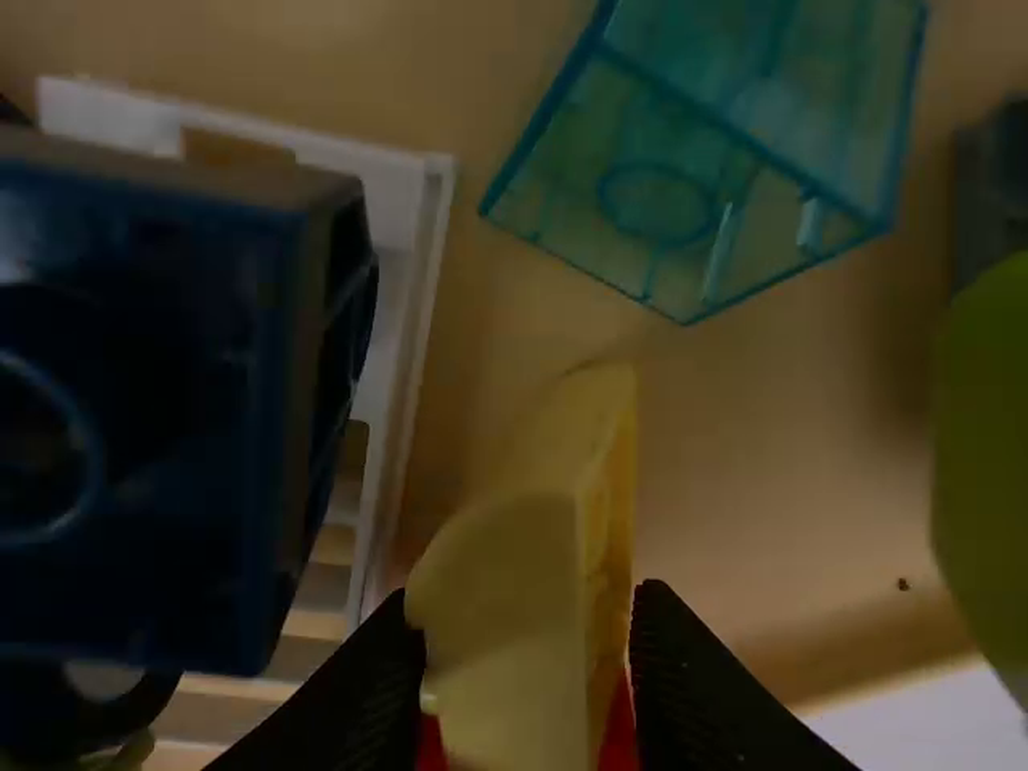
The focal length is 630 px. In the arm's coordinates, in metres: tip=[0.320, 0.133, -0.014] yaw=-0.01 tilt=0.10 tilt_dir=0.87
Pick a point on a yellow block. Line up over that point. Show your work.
Yellow block: pixel (514, 617)
Going straight down, the gripper lands at: (531, 619)
Gap right in the picture ≈ -0.002 m
Gap up in the picture ≈ 0.019 m
Picture right, in the arm's axes = (cos(yaw), sin(yaw)) = (cos(-0.01), sin(-0.01)) = (1.000, -0.010)
Picture up, in the arm's axes = (-sin(yaw), cos(yaw)) = (0.010, 1.000)
Move = gap right * picture right + gap up * picture up = -0.002 * (1.000, -0.010) + 0.019 * (0.010, 1.000) = (-0.002, 0.019) m
New position = tip + move = (0.320, 0.133) + (-0.002, 0.019) = (0.318, 0.152) m
Distance to move = sqrt((-0.002)^2 + 0.019^2) = 0.019 m
Lined up already (within 0.02 m)? 0.019 < 0.02, so yes
